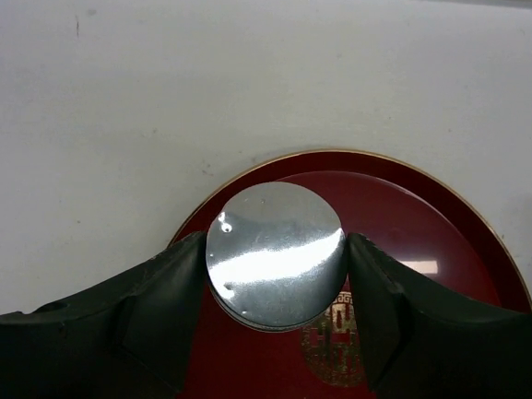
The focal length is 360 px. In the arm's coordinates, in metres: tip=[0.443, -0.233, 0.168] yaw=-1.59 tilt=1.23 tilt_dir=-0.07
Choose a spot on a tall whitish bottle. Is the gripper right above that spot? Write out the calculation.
Tall whitish bottle: at (275, 251)
Spot straight below the gripper: (276, 241)
Gap right in the image ≈ -0.002 m
Gap up in the image ≈ -0.007 m
Image right, in the arm's axes = (cos(yaw), sin(yaw)) = (cos(-1.59), sin(-1.59)) = (-0.019, -1.000)
Image up, in the arm's axes = (-sin(yaw), cos(yaw)) = (1.000, -0.019)
Move = gap right · image right + gap up · image up = -0.002 · (-0.019, -1.000) + (-0.007) · (1.000, -0.019) = (-0.007, 0.002) m
Goal = tip + move = (0.443, -0.233) + (-0.007, 0.002) = (0.436, -0.231) m
Length of the move = √((-0.007)² + 0.002²) = 0.007 m
Lined up (within 0.02 m)? 0.007 < 0.02, so yes
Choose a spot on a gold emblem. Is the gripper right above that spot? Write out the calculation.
Gold emblem: at (332, 348)
Spot straight below the gripper: (276, 241)
Gap right in the image ≈ 0.060 m
Gap up in the image ≈ -0.049 m
Image right, in the arm's axes = (cos(yaw), sin(yaw)) = (cos(-1.59), sin(-1.59)) = (-0.019, -1.000)
Image up, in the arm's axes = (-sin(yaw), cos(yaw)) = (1.000, -0.019)
Move = gap right · image right + gap up · image up = 0.060 · (-0.019, -1.000) + (-0.049) · (1.000, -0.019) = (-0.050, -0.059) m
Goal = tip + move = (0.443, -0.233) + (-0.050, -0.059) = (0.393, -0.292) m
Length of the move = √((-0.050)² + (-0.059)²) = 0.077 m
Lined up (within 0.02 m)? 0.077 ≥ 0.02, so no
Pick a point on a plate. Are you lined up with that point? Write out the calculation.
Plate: at (433, 242)
Spot straight below the gripper: (276, 241)
Gap right in the image ≈ 0.152 m
Gap up in the image ≈ 0.037 m
Image right, in the arm's axes = (cos(yaw), sin(yaw)) = (cos(-1.59), sin(-1.59)) = (-0.019, -1.000)
Image up, in the arm's axes = (-sin(yaw), cos(yaw)) = (1.000, -0.019)
Move = gap right · image right + gap up · image up = 0.152 · (-0.019, -1.000) + 0.037 · (1.000, -0.019) = (0.034, -0.153) m
Goal = tip + move = (0.443, -0.233) + (0.034, -0.153) = (0.477, -0.386) m
Length of the move = √(0.034² + (-0.153)²) = 0.157 m
Lined up (within 0.02 m)? 0.157 ≥ 0.02, so no
